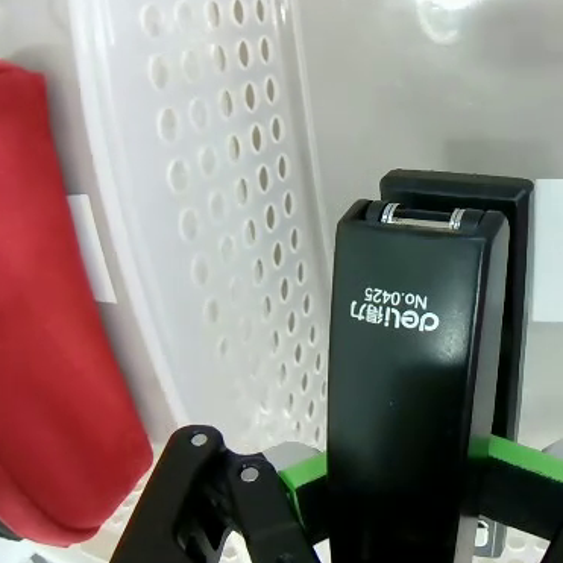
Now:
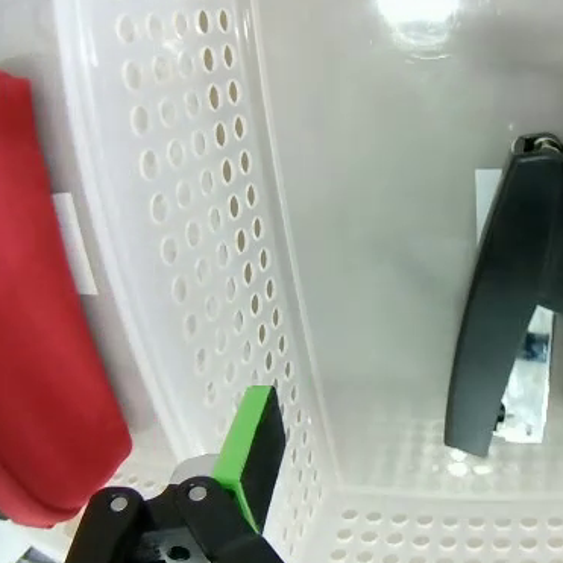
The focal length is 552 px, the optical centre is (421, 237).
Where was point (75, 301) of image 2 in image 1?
[92, 309]
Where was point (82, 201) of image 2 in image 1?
[99, 202]
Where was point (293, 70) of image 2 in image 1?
[336, 66]
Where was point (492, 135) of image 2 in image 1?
[555, 143]
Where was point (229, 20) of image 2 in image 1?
[267, 10]
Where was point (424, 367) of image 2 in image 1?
hidden
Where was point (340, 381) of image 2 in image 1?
hidden
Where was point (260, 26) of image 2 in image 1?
[299, 17]
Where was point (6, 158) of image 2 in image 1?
[18, 158]
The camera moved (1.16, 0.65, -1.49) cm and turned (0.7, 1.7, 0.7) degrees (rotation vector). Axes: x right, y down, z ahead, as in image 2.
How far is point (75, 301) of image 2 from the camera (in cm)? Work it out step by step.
Same point in image 1: (92, 309)
Lens distortion: too large to triangulate
Depth by eye ≈ 21.9 cm
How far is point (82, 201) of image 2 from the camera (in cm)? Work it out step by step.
Same point in image 1: (99, 202)
Lens distortion: too large to triangulate
Depth by eye ≈ 20.7 cm
